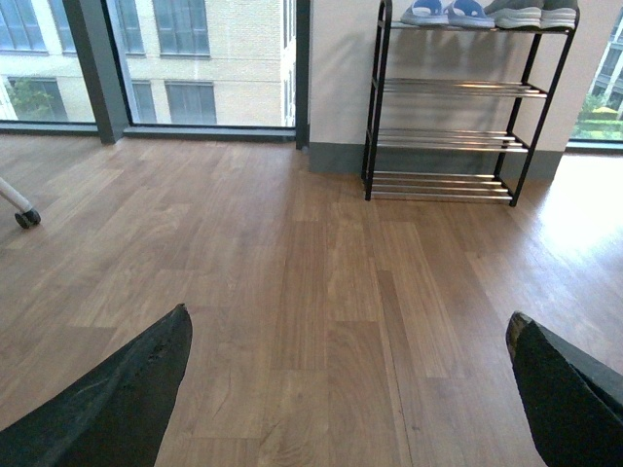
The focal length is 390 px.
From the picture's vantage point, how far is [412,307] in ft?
2.71

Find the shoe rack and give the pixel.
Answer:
[448,88]

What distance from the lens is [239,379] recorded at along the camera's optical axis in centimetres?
66.8

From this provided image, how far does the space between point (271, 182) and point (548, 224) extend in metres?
0.90

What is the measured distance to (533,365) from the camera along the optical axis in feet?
0.28

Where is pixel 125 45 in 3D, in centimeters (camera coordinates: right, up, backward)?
(-82.1, 85.5, -169.8)

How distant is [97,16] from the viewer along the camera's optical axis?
1.58 metres

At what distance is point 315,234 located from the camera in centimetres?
107.8

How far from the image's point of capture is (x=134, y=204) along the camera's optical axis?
1230 millimetres

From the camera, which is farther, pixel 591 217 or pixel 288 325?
pixel 591 217

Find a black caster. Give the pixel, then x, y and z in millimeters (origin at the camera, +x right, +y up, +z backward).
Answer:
[24,215], at (-827, 68, -1112)

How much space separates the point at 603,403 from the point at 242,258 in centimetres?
93.5

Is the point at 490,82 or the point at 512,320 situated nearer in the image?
the point at 512,320

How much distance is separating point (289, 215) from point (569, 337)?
29.77 inches

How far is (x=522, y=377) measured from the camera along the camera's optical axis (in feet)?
0.30

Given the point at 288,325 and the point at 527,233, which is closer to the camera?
the point at 288,325

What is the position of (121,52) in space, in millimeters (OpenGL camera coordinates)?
(-846, 833, -1713)

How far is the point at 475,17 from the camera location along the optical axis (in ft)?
3.24

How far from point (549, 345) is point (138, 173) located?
154.9 cm
